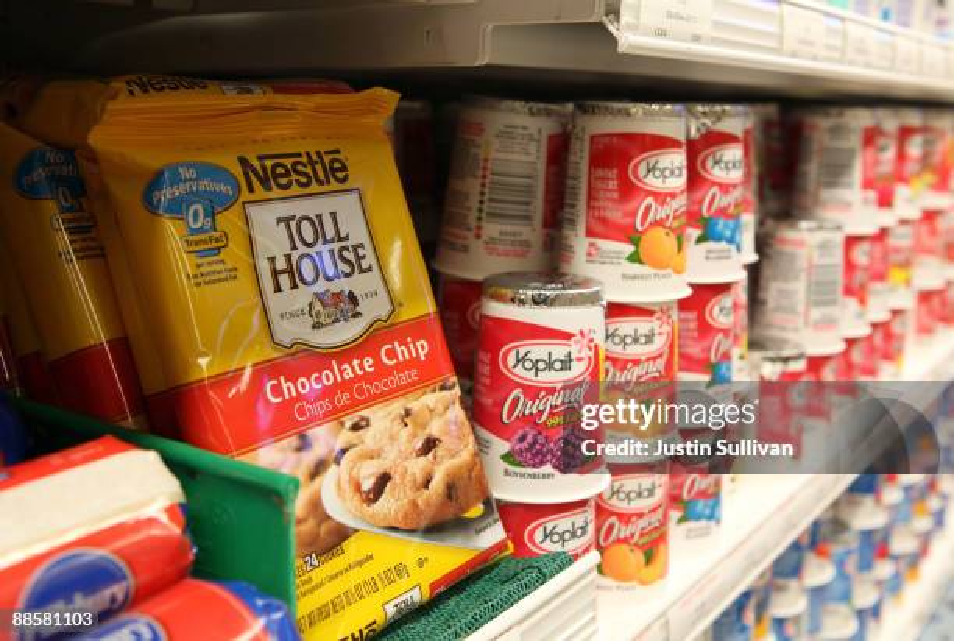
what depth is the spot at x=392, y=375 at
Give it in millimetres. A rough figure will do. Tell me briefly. The spot at x=392, y=375 appears at a camera distance of 474 mm.
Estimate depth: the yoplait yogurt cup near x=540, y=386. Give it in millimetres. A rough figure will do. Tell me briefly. Looking through the camera, the yoplait yogurt cup near x=540, y=386 is about 521 mm away.
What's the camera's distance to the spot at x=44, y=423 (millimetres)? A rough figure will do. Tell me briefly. In this image, the depth of the spot at x=44, y=423 is roughly 433 mm.
